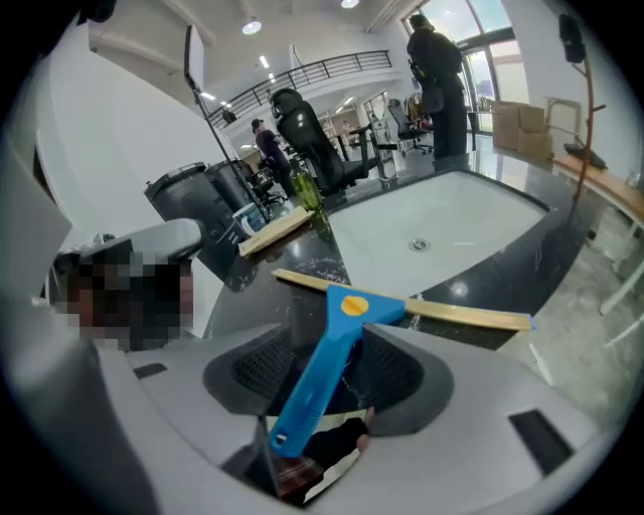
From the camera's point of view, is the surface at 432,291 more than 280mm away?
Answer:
No.
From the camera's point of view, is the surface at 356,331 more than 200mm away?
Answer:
No.
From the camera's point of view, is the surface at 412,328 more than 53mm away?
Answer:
Yes.
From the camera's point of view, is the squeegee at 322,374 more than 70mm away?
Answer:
Yes.
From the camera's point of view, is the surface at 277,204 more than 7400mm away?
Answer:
No.
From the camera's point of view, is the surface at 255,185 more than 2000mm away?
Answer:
Yes.
